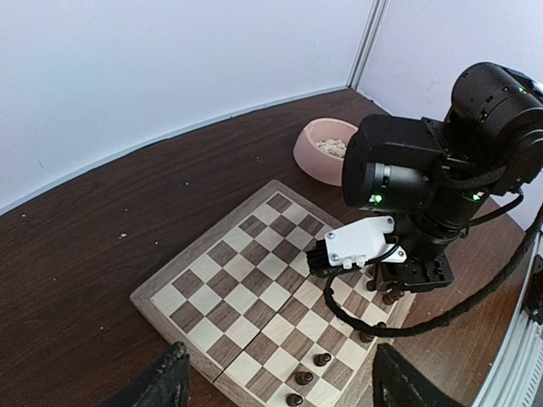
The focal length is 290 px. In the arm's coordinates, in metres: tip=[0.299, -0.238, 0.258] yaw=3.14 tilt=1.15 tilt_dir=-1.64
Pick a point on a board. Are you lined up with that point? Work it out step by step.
Board: pixel (247, 289)
Where the gripper would land if it went straight down: (250, 398)
Error right in the image ~ -0.010 m
Error up in the image ~ 0.131 m
Image right, in the arm's axes = (cos(yaw), sin(yaw)) = (cos(3.14), sin(3.14)) = (-1.000, 0.002)
Image up, in the arm's axes = (-sin(yaw), cos(yaw)) = (-0.002, -1.000)
Move = error right * image right + error up * image up = -0.010 * (-1.000, 0.002) + 0.131 * (-0.002, -1.000) = (0.010, -0.131) m
Goal = tip + move = (0.299, -0.238) + (0.010, -0.131) = (0.309, -0.369) m
Distance to move = sqrt(0.010**2 + (-0.131)**2) = 0.131 m
Lined up (within 0.02 m)? 0.131 >= 0.02, so no
